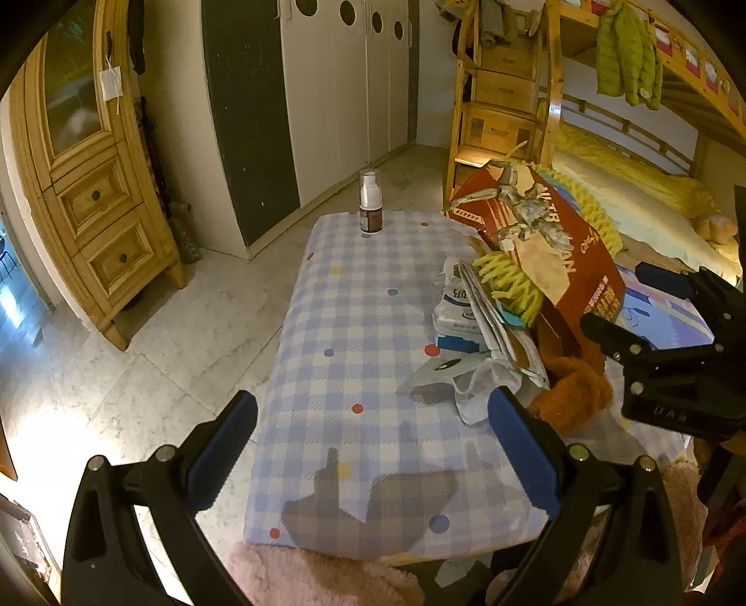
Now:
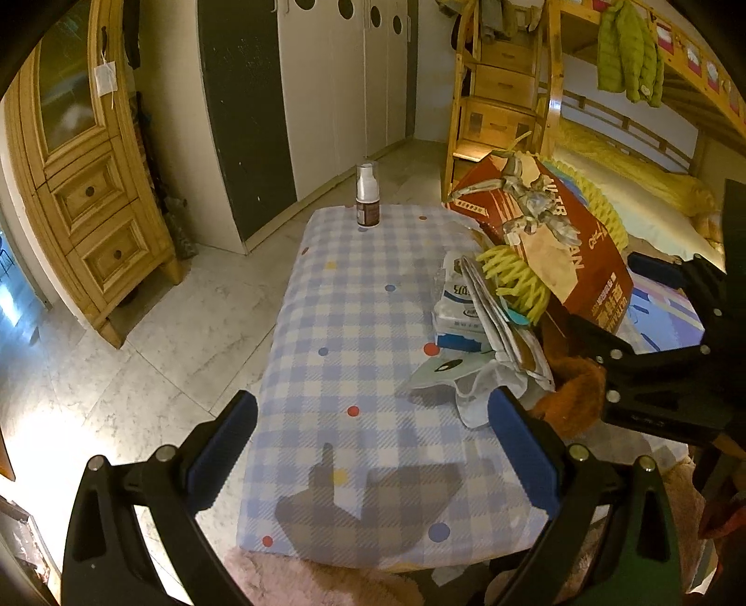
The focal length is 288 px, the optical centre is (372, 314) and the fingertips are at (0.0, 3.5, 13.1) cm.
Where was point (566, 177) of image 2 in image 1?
[560, 185]
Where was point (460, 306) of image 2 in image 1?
[459, 308]
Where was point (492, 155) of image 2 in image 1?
[489, 165]
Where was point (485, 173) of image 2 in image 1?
[482, 183]
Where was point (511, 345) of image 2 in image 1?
[506, 344]
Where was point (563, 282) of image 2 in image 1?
[555, 285]
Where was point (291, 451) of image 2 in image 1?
[298, 446]
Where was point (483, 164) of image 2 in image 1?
[480, 174]
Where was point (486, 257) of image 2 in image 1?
[482, 262]
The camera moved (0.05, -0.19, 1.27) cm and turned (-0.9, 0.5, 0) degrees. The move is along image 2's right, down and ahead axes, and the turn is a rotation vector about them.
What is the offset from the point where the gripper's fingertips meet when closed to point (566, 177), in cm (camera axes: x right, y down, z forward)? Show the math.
In image 1: (560, 185)
Lens distortion: too large to triangulate
Depth by eye ~ 17.2 cm
Right of the camera ~ 15.6 cm
Down from the camera ~ -11.0 cm
Offset = (right, down, depth) - fingertips = (15.6, -11.0, 17.2) - (0.0, 3.5, 13.1) = (15.6, -14.5, 4.1) cm
Would closing now pinch that exact spot? no
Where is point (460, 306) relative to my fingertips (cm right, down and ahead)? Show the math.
In image 1: (459, 308)
Lens distortion: small
Corrected for the turn = (459, 308) rotated by (0.9, -0.5, 0) degrees = (456, 303)
Parallax in x = 456 - 460 = -4 px, too small to triangulate
Depth by eye ~ 24.3 cm
Right of the camera ~ 7.7 cm
Down from the camera ~ -0.8 cm
Offset = (right, down, depth) - fingertips = (7.7, -0.8, 24.3) - (0.0, 3.5, 13.1) = (7.7, -4.3, 11.2) cm
Would closing now pinch that exact spot? no
